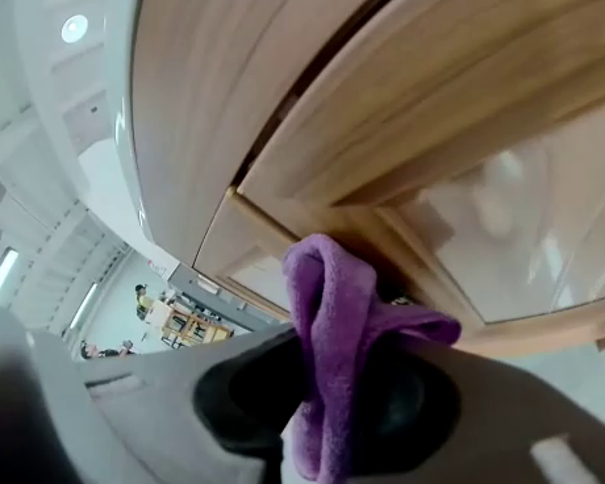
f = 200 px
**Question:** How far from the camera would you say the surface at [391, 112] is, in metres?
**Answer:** 0.045 metres.

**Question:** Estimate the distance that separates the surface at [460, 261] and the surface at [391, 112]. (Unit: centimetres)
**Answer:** 8.5 centimetres.

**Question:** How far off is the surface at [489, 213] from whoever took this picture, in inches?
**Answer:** 2.3 inches.

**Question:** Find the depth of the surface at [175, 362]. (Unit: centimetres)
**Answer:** 6.1 centimetres.

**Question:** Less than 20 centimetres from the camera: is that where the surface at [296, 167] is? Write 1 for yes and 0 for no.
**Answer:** 1

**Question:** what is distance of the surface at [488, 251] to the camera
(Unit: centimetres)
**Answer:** 7.2 centimetres.

